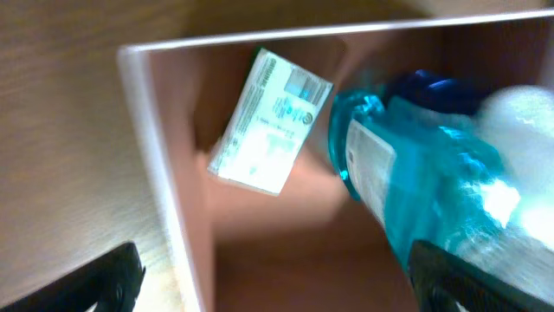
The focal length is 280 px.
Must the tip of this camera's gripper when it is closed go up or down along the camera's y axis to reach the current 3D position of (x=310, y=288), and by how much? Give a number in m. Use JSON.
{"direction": "down", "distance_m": 0.075}

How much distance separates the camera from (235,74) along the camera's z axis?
0.663ft

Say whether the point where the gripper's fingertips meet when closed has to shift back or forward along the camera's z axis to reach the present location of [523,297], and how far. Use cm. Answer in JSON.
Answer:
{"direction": "back", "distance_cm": 3.7}

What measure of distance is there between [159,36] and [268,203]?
0.15m

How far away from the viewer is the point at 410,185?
119mm

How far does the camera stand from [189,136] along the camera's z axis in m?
0.21

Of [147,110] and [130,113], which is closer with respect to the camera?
[147,110]

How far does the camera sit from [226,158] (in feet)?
0.64

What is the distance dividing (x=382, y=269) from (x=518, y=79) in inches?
6.74

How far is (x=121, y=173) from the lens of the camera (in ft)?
0.72

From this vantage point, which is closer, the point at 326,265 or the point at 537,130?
the point at 537,130

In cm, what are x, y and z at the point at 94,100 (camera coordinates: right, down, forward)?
(-13.0, -4.0, 19.8)

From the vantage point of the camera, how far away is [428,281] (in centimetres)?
8.4

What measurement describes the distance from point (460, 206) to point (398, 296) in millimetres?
146

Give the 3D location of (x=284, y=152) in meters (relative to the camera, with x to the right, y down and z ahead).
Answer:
(0.004, -0.003, 0.202)

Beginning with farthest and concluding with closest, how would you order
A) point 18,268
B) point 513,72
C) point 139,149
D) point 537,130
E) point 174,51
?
point 18,268 → point 139,149 → point 174,51 → point 513,72 → point 537,130

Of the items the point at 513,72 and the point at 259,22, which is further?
the point at 259,22

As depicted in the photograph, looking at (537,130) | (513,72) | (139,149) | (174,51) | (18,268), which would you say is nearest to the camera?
(537,130)

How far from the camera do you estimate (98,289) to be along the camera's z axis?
0.07 meters

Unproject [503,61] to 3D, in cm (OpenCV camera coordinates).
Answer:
(13.0, -5.5, 16.1)

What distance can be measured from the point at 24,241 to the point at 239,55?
23.1 centimetres

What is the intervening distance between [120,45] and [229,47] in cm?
7.3

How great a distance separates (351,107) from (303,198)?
9.1 centimetres

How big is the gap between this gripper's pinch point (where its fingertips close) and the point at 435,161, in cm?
7.2

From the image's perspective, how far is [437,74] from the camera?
0.731 ft

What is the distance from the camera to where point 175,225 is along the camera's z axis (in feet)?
0.48

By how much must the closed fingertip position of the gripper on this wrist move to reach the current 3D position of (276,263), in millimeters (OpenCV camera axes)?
(-1, 65, 165)
